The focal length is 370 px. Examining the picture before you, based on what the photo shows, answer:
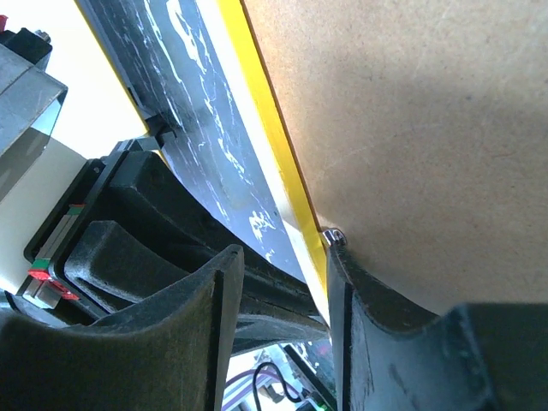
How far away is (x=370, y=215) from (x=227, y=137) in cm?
13.9

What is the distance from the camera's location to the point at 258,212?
264 mm

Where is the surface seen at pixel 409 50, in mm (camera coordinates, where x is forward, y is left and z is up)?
(74, -28, 32)

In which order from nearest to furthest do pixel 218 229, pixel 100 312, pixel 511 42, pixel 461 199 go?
pixel 511 42 < pixel 461 199 < pixel 100 312 < pixel 218 229

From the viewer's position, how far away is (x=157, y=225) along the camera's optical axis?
0.525ft

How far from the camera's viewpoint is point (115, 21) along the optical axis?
0.331 meters

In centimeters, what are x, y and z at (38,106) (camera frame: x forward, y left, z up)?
(10.4, 6.3, 2.7)

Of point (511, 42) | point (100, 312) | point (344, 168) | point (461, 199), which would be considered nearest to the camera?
point (511, 42)

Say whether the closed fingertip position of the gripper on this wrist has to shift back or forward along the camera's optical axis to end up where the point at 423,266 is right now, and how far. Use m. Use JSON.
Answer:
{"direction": "back", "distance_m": 0.041}

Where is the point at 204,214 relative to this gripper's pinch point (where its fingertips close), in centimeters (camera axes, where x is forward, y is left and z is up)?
(2.5, 3.5, 1.5)

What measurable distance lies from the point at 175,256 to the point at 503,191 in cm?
13.3

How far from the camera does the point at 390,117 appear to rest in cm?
8.9

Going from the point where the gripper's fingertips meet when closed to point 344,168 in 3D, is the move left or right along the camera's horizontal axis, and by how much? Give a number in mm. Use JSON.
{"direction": "right", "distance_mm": 19}

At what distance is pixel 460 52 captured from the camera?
65mm

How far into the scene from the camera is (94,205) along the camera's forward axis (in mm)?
143

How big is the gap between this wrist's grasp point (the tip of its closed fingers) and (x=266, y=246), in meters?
0.142

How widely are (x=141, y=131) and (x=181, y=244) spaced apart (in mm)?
218

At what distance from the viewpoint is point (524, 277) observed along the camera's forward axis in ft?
0.258

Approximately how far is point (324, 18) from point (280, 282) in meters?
0.124

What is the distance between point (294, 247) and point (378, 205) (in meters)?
0.062

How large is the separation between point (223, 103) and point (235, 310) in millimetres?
120

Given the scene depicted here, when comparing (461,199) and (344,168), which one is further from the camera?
(344,168)

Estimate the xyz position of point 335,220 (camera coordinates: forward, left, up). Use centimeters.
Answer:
(14.0, -2.3, -0.6)

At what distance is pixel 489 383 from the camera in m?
0.030

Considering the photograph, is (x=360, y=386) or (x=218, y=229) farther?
(x=218, y=229)

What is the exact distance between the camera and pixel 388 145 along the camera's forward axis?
9.4cm

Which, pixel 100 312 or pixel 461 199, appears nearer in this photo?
pixel 461 199
